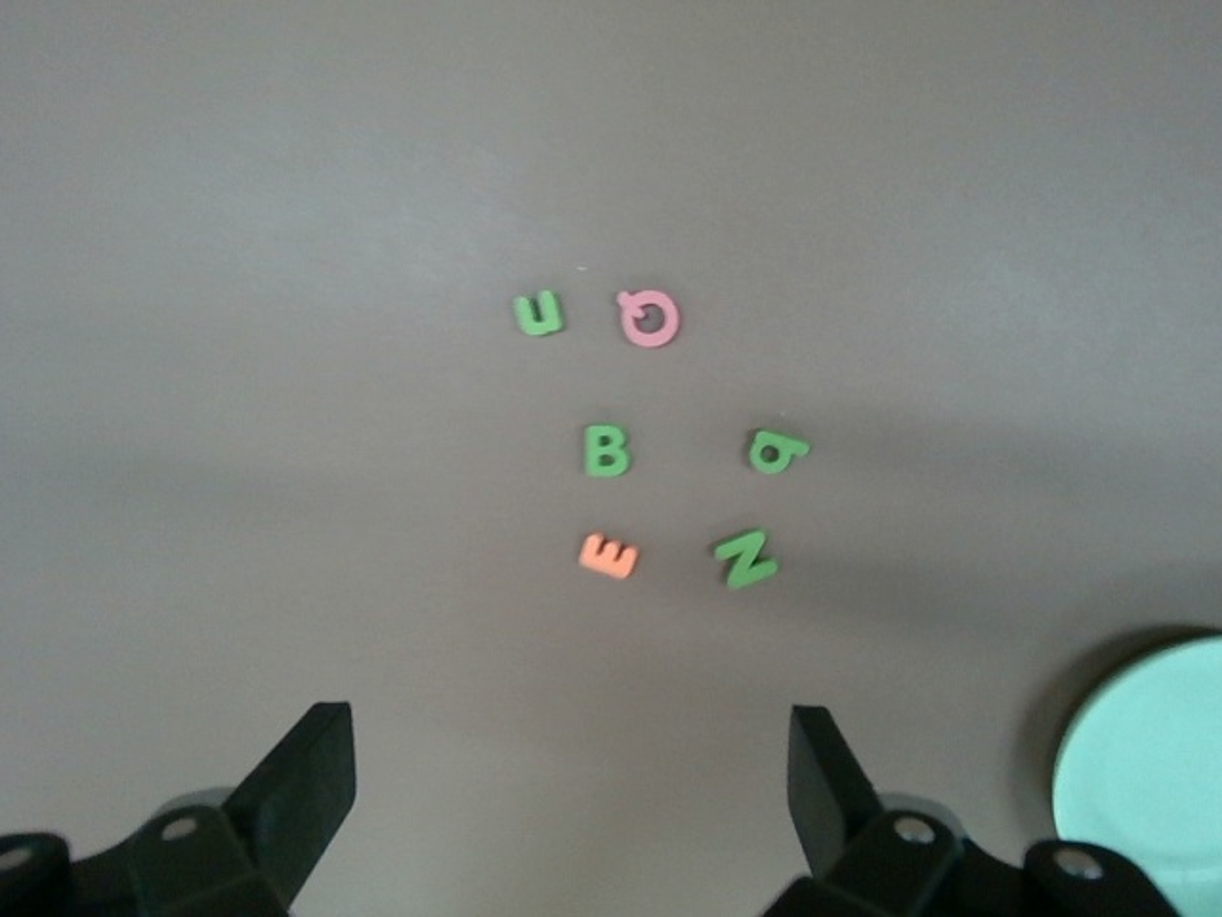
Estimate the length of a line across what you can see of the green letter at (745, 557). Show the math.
Actual size ≈ 3.3 cm
Edges: (735, 535), (757, 582)
Size in the image = √((757 − 735)² + (582 − 535)²) = 52 px
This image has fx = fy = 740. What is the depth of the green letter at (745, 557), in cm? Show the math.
Distance = focal length × actual size ÷ size in the image = 740 × 3.3 ÷ 52 = 47.0 cm
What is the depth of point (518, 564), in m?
0.469
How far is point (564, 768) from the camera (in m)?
0.496
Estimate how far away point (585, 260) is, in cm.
43.2
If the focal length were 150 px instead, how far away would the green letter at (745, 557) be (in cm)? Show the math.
Distance = focal length × actual size ÷ size in the image = 150 × 3.3 ÷ 52 = 9.5 cm
